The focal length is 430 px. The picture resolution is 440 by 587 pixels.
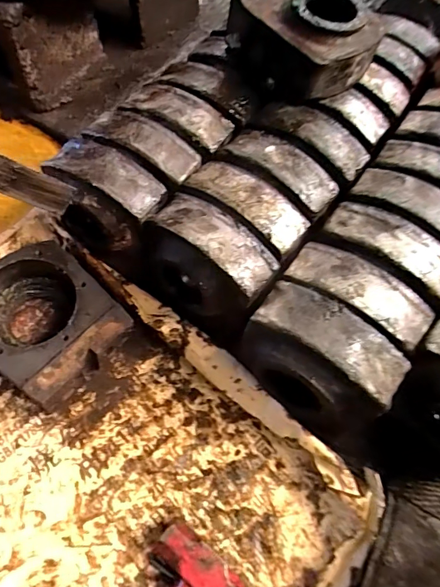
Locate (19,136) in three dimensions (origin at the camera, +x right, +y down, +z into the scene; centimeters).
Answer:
(-38.4, -30.0, 79.1)

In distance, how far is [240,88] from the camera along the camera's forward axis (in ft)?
1.942

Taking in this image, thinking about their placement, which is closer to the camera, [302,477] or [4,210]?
[302,477]

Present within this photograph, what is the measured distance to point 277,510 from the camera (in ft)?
1.681

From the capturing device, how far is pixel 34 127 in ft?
2.575

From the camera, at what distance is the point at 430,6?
69.8 centimetres

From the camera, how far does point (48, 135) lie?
0.781 m

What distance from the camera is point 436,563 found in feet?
1.648

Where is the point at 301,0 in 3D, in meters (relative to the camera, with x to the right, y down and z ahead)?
(0.101, -0.363, 0.519)

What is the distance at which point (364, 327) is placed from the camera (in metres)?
0.438

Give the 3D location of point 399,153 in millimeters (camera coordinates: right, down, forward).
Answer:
(232, -182, 556)

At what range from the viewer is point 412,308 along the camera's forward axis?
18.20 inches

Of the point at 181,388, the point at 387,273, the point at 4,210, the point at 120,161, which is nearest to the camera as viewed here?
the point at 387,273

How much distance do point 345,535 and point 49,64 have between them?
84.9 centimetres

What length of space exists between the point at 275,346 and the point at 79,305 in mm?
255

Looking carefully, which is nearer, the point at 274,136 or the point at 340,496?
the point at 340,496

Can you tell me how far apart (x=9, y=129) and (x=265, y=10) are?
0.529 m

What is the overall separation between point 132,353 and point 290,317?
0.249 metres

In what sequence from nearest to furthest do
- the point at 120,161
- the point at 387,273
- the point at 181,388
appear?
1. the point at 387,273
2. the point at 120,161
3. the point at 181,388

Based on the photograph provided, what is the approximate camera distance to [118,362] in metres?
0.582

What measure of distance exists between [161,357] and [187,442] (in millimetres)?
118

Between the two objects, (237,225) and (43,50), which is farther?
(43,50)

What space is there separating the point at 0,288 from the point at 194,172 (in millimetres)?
309
